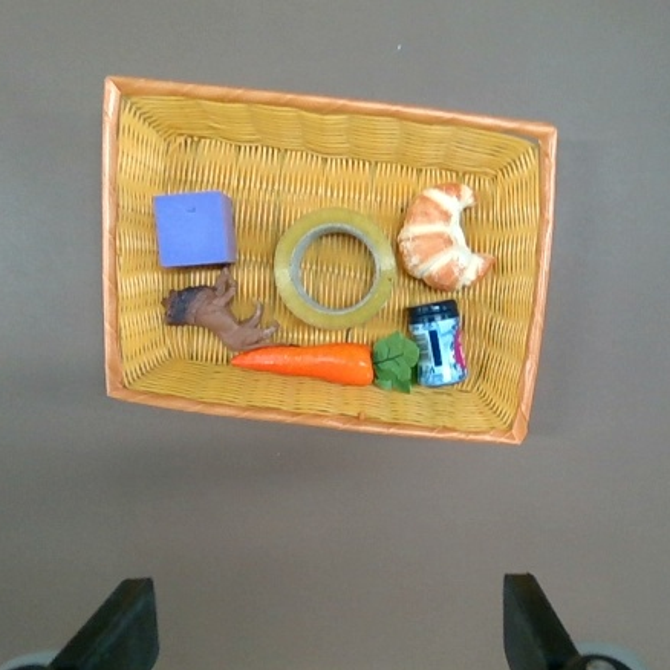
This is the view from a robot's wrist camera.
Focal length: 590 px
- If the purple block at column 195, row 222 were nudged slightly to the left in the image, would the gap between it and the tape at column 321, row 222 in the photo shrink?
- no
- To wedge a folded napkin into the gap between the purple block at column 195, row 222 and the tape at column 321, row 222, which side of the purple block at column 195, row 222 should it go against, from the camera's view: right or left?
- right
